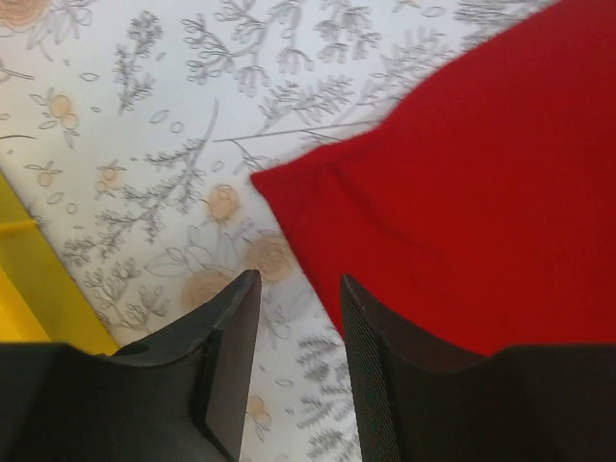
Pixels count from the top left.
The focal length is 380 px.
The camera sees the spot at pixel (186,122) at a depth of 202 mm.
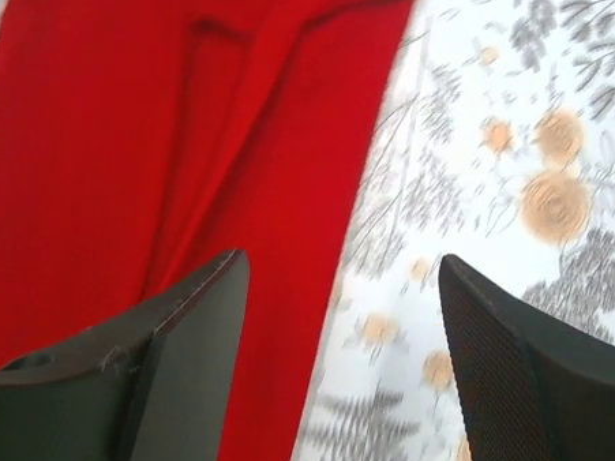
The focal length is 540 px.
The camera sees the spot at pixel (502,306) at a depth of 102 mm.
